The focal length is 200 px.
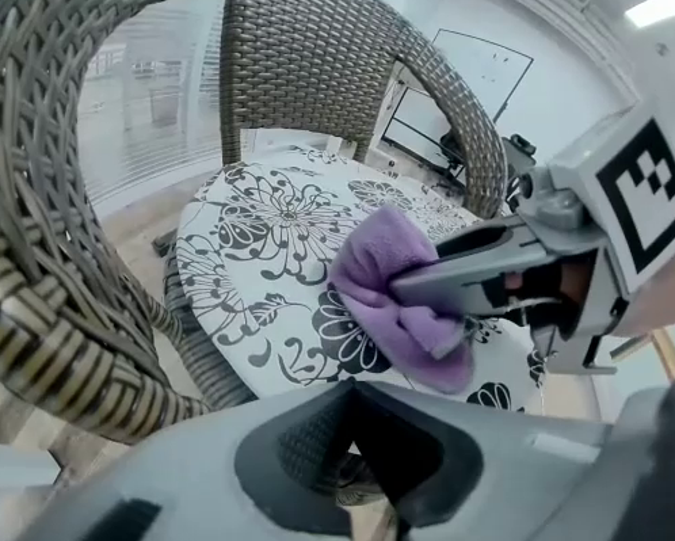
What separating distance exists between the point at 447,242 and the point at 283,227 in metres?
0.138

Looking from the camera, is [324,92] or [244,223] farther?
[324,92]

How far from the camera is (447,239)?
0.521 ft

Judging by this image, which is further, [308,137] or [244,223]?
[308,137]

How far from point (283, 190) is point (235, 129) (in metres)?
0.099

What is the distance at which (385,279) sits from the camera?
13.5 centimetres

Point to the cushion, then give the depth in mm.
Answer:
[256, 237], 148 mm

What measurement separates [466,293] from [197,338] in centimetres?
15.0

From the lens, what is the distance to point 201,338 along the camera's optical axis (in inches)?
3.80

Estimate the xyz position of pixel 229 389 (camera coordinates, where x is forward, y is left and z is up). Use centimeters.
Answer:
(8.4, 5.3, -5.6)

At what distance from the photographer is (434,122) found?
7.352 ft

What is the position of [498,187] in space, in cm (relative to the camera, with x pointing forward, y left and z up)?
(29.0, -27.8, 15.0)

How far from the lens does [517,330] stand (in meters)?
0.160

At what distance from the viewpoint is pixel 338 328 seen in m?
0.121

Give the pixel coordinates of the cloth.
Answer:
(382, 293)

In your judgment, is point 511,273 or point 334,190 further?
point 334,190

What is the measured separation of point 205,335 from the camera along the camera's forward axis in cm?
9.9

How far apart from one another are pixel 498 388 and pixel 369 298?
0.122 meters

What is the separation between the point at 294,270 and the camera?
141 millimetres
